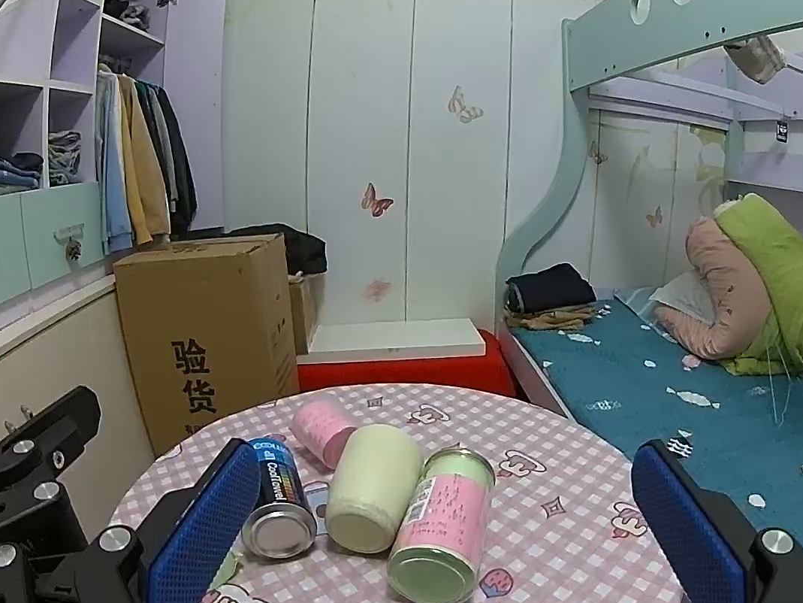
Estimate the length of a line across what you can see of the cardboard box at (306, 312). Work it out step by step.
True size ~ 27.5 cm
Opposite edges: (306, 276), (306, 353)
Apparent size = 353 - 276 = 77 px
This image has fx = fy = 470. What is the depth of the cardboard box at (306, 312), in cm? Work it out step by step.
Distance from the camera = focal length * true size / apparent size = 470 * 27.5 / 77 = 167.9 cm
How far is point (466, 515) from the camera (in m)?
0.330
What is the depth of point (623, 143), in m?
1.793
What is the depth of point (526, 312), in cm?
168.1
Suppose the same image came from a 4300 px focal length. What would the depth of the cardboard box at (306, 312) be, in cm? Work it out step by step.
Distance from the camera = focal length * true size / apparent size = 4300 * 27.5 / 77 = 1535.7 cm
